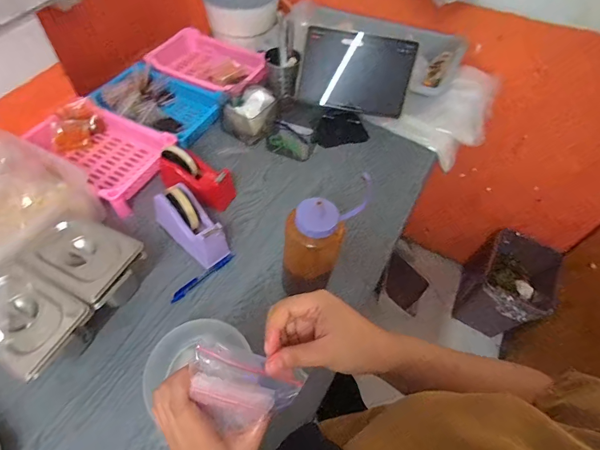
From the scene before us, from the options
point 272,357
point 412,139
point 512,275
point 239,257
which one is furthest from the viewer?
point 512,275

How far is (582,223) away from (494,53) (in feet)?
2.006

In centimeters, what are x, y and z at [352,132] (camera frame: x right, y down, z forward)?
(12.7, -22.6, 87.0)

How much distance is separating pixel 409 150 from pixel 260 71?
0.434 meters

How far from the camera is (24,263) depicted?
20.12 inches

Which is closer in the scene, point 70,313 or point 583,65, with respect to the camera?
point 70,313

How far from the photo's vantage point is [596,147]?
1003 millimetres

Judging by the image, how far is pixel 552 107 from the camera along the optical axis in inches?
40.92

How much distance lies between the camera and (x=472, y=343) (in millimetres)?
1445

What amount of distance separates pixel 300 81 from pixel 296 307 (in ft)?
2.184

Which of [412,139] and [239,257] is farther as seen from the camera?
[412,139]

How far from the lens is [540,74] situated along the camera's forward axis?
0.978 meters

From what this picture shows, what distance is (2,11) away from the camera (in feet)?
1.944

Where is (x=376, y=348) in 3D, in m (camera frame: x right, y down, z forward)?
(0.066, 0.109, 0.313)

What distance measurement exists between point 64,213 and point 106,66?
718 mm

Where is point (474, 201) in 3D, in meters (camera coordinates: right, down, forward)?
(0.640, -0.088, 1.345)

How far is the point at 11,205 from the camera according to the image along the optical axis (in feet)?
1.821

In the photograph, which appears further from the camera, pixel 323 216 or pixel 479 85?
pixel 479 85

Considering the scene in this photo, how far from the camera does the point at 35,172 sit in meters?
0.594

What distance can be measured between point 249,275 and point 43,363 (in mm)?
324

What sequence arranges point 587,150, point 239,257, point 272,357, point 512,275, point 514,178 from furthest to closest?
point 512,275, point 514,178, point 587,150, point 239,257, point 272,357

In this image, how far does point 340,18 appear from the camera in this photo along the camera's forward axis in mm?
972

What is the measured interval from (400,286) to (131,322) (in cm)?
112.4
